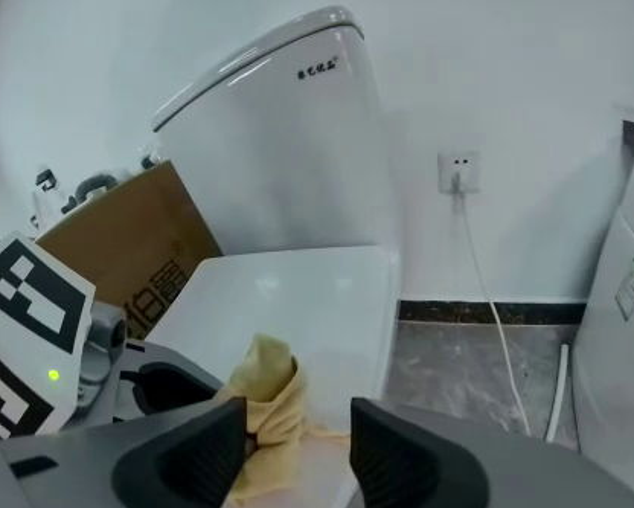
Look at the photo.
The depth of the cloth near (x=264, y=400) is one hundred twenty-eight millimetres.
Relative to the camera, the lid near (x=307, y=293) sits at a depth of two hundred eighty millimetres.
Between the surface at (x=313, y=415) and the surface at (x=249, y=261), the one that comes first in depth is the surface at (x=313, y=415).
Along the camera's viewing axis, the surface at (x=265, y=69) is two hundred forty-four millimetres out.
Weighing the surface at (x=291, y=401) against the surface at (x=200, y=104) for camera distance, the nearer is the surface at (x=291, y=401).
The distance from the camera to the surface at (x=342, y=484) is one hundred twenty-four millimetres.
